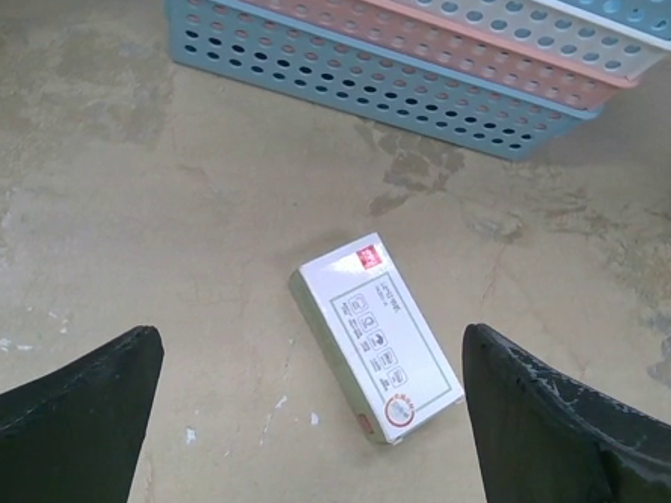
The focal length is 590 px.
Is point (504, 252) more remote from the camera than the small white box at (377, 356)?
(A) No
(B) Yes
(B) Yes
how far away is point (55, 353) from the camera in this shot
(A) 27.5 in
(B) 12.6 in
(B) 12.6 in
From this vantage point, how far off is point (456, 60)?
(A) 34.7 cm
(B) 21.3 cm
(A) 34.7 cm
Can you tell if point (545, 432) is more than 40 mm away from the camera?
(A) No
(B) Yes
(B) Yes
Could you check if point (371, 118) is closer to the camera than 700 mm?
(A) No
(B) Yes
(B) Yes
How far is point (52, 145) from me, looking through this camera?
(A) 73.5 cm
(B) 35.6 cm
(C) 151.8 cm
(B) 35.6 cm
